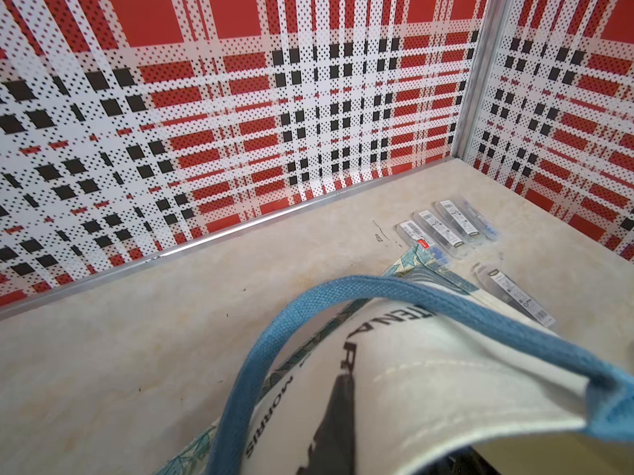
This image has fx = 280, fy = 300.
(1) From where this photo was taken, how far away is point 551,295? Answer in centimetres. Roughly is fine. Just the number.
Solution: 42
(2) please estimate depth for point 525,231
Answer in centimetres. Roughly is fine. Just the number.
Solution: 53
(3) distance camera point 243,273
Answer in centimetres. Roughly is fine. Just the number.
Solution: 52
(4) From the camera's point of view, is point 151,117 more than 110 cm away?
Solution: No
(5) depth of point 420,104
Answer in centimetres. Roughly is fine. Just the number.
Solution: 67
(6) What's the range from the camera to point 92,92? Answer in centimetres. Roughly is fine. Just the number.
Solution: 43
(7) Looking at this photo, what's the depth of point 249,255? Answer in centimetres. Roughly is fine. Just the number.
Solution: 55
